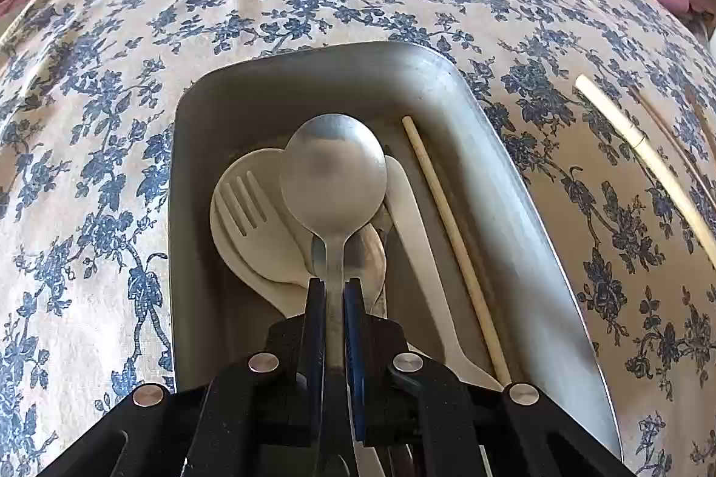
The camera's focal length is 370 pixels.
If someone accidentally deleted half the image and the part of the grey metal tray seen at [239, 108] vanished, which half went, left or right?

left

If a curtain were drawn across the photo starting from the left edge, would the grey metal tray seen at [239, 108] be hidden before the centre is?

yes

